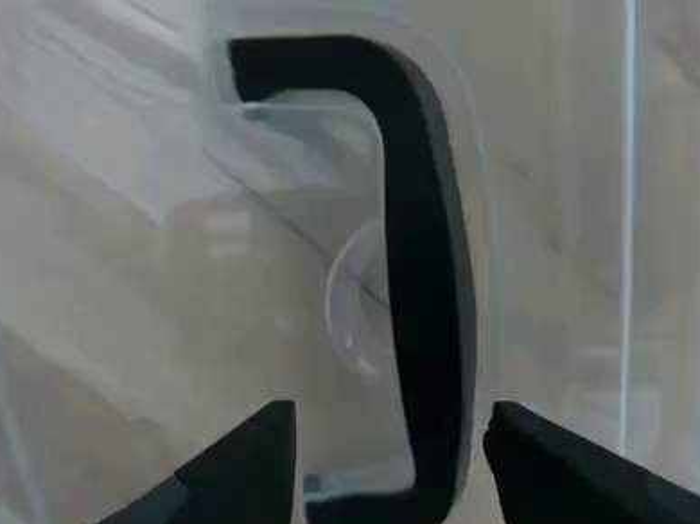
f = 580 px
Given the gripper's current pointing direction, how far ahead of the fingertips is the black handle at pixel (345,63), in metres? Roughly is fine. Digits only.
0.03
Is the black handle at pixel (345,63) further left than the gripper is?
yes
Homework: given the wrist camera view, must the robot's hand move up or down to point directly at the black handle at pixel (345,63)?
up
